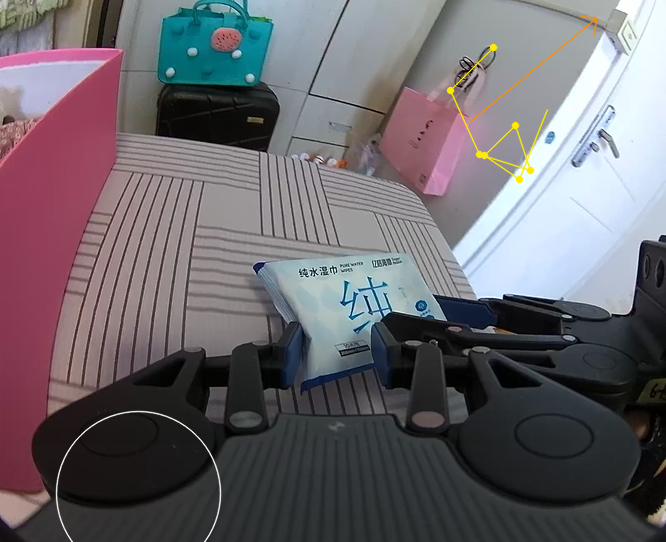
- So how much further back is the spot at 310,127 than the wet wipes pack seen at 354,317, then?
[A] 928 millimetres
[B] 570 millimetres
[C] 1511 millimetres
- A
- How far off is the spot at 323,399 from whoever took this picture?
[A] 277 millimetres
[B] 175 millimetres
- B
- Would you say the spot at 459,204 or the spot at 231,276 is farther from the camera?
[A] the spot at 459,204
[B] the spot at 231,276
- A
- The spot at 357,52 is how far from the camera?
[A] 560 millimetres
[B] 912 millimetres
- B
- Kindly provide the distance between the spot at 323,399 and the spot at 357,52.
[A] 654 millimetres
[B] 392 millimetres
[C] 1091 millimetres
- C
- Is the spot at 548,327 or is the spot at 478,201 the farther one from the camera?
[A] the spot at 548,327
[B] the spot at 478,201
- B
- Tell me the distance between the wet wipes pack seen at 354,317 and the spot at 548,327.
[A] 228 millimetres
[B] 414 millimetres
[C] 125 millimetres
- C
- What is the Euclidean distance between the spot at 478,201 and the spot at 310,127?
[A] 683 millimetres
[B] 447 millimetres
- A
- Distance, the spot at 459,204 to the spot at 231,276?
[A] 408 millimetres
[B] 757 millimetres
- B
